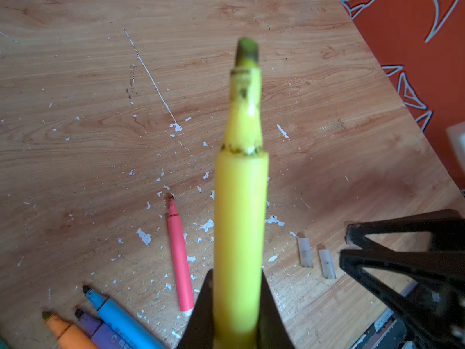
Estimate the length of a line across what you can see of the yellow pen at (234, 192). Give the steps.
True span ≈ 1.4 cm
Opposite edges: (215, 192), (266, 193)
Span in the image = √((266 - 215)² + (193 - 192)²) = 51 px
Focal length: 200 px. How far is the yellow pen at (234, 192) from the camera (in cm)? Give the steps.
Depth = focal length · true span / span in the image = 200 · 1.4 / 51 = 5.5 cm
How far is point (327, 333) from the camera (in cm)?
25.4
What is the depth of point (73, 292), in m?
0.193
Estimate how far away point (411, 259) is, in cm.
13.0
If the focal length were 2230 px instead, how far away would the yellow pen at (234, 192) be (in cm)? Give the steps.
Depth = focal length · true span / span in the image = 2230 · 1.4 / 51 = 61.2 cm
